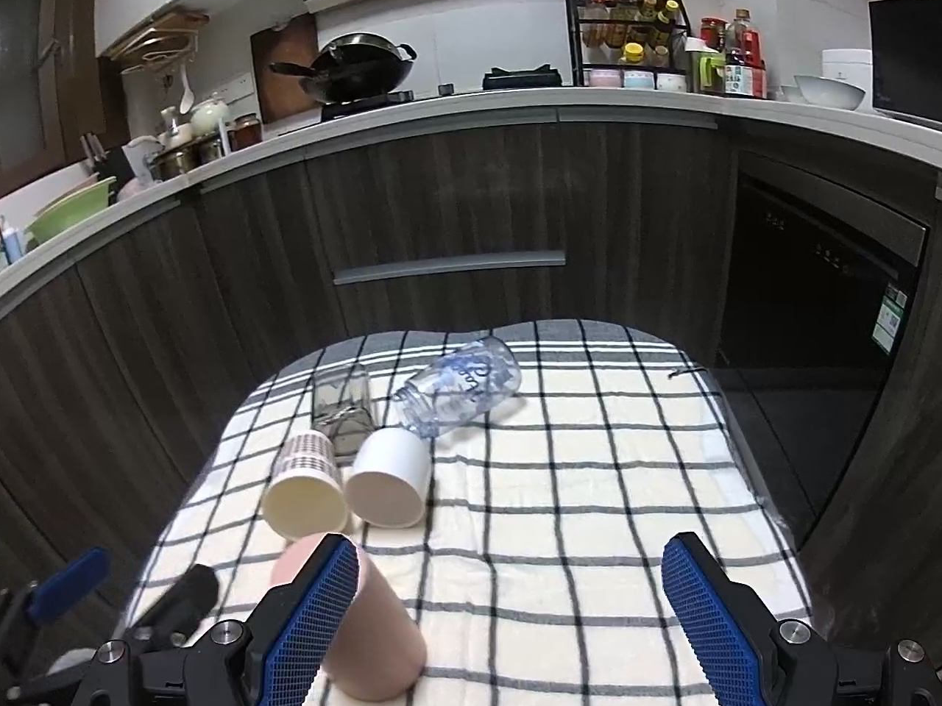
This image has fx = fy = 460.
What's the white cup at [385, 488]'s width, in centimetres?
Width-wise, the white cup at [385, 488] comes in at 6.2 cm.
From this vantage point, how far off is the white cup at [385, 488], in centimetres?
Along the camera's viewing axis, the white cup at [385, 488] is 34.3 cm out.
